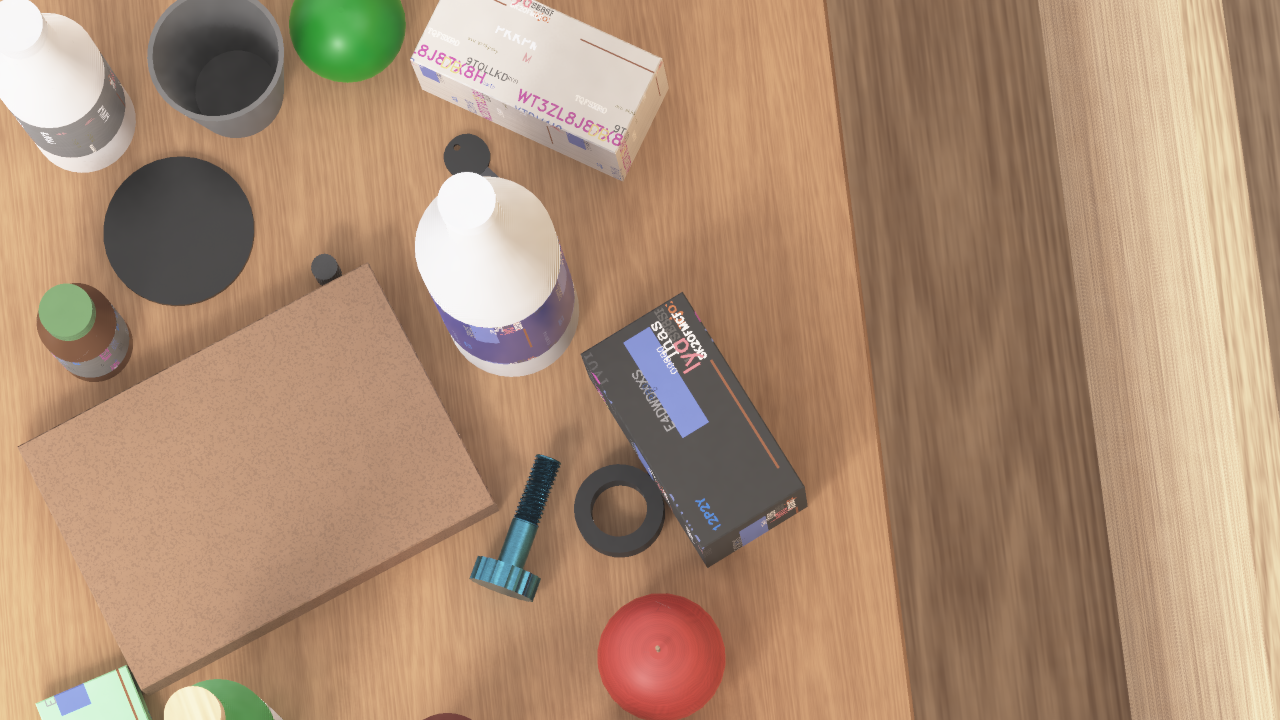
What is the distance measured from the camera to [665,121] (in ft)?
9.77

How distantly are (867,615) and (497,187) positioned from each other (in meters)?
0.35

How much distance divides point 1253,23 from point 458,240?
3.565 feet

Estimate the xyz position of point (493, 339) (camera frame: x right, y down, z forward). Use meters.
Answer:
(-0.080, -0.011, 2.843)

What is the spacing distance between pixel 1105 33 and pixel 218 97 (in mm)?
511

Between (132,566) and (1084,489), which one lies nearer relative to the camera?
(132,566)

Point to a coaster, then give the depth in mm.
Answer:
(179, 231), 2979 mm

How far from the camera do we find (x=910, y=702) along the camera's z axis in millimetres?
2911

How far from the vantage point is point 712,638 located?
2872 mm

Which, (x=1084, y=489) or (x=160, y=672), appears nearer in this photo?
(x=160, y=672)

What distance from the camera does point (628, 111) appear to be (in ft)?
9.53

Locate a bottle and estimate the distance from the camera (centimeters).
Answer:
(497,274), 274.5 centimeters

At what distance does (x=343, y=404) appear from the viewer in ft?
9.61

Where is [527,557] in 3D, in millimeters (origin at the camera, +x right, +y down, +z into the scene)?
(-63, 111, 2918)

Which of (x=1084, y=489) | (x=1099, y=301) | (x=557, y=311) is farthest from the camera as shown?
(x=1084, y=489)

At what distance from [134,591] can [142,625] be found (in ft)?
0.07

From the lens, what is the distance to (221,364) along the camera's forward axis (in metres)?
2.94

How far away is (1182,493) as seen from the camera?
108.71 inches

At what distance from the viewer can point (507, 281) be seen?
9.033 ft
